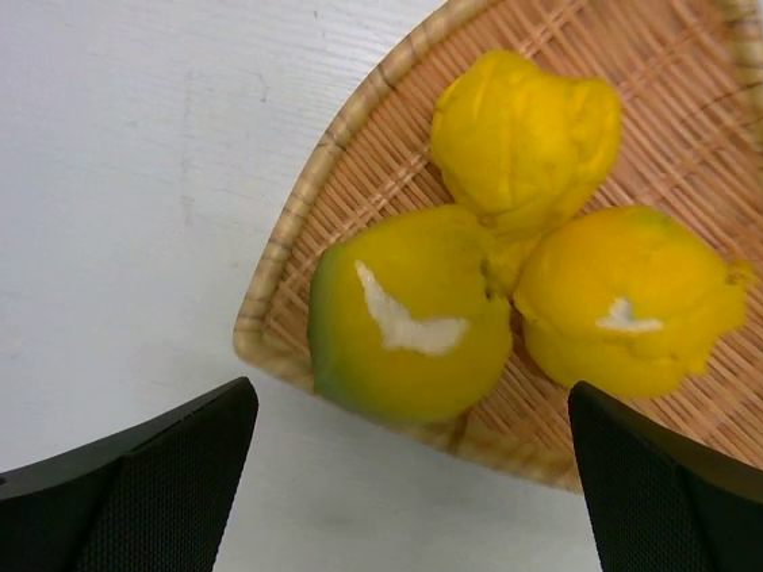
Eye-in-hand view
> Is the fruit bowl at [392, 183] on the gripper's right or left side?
It's left for the fruit bowl at [392, 183].
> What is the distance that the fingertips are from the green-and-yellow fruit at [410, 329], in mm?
Around 26 millimetres, I'd say.
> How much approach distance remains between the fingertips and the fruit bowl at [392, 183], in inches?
Something like 3.7 inches.
